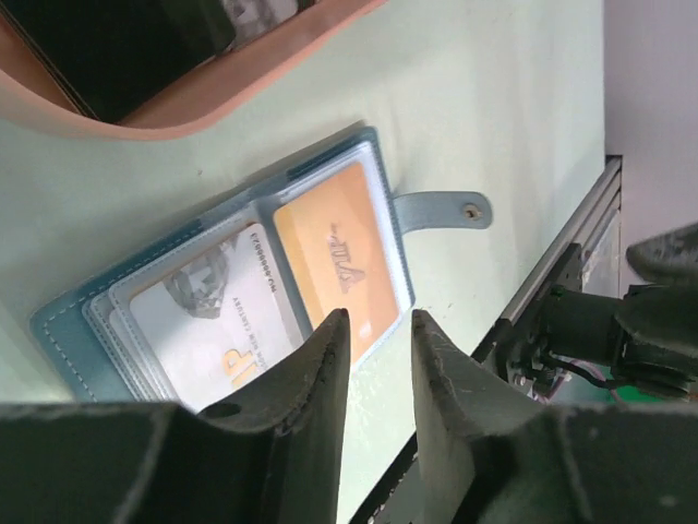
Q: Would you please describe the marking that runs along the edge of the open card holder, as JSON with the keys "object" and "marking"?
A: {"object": "card holder", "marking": "a line of light stitching"}
Q: Does the camera see the pale card at pixel (203, 317) at a greater distance than the point at pixel (106, 45)? Yes or no?
A: yes
Q: How far is the point at pixel (106, 45) from the card holder at pixel (55, 340)?
A: around 3.1 inches
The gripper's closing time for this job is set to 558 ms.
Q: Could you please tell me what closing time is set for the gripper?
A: The gripper's closing time is set to 558 ms.
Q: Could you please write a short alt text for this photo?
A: A robot gripper reaches towards an open card holder with cards inside, beside a pink container on a pale surface.
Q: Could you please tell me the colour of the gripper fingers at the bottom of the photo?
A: Dark grey to black
Q: Estimate the distance from the camera to the orange card at pixel (339, 257).
A: around 8.0 inches
Q: Find the distance between the tray at pixel (170, 115) and the pale card at pixel (203, 317).
A: around 2.6 inches
